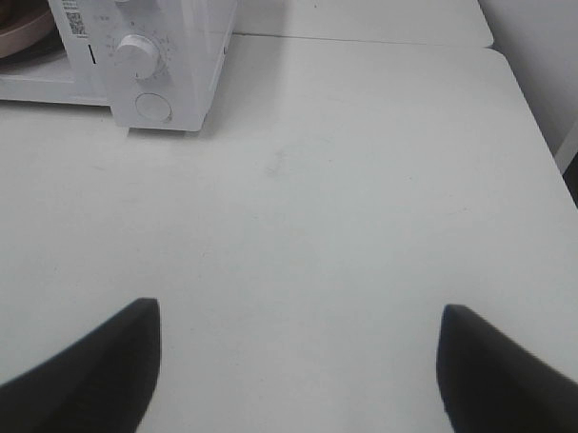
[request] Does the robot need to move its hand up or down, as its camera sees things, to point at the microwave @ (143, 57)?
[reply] For pointing at the microwave @ (143, 57), the required shift in the wrist image is up.
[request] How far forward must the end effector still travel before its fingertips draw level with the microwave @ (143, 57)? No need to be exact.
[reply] Along where the gripper points, the separation between its tips and the microwave @ (143, 57) is 14 in.
